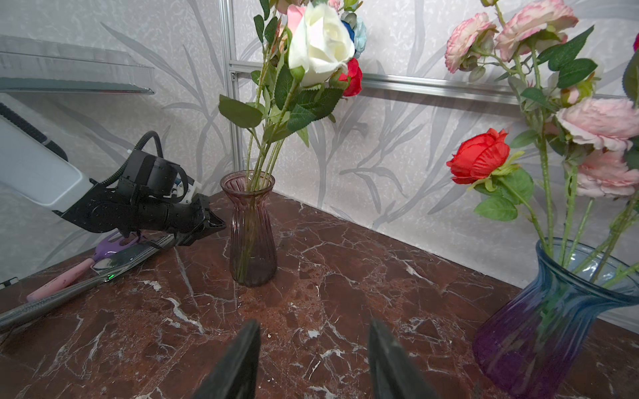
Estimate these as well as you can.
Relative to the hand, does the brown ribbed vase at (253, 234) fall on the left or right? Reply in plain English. My answer: left.
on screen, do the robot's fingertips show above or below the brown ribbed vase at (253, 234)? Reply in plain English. The robot's fingertips appear below the brown ribbed vase at (253, 234) in the frame.
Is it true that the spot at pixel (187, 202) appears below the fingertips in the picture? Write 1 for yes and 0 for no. 0.
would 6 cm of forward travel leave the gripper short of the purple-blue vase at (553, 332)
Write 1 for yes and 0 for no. 1
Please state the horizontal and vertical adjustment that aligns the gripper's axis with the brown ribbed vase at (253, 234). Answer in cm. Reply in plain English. Shift 10.8 cm left and 16.4 cm down.
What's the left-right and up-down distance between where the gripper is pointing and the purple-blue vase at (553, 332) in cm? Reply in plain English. About 32.3 cm right and 19.0 cm down.
